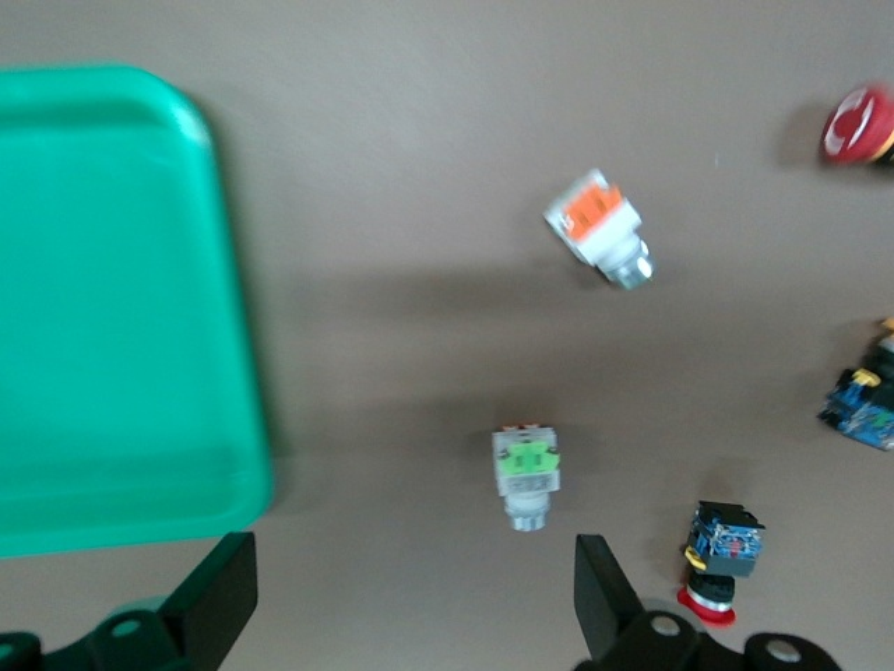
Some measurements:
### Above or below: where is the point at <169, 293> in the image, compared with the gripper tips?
above

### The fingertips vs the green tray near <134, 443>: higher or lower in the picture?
lower

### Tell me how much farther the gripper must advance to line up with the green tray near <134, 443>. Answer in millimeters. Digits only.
176

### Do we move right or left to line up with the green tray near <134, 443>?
left

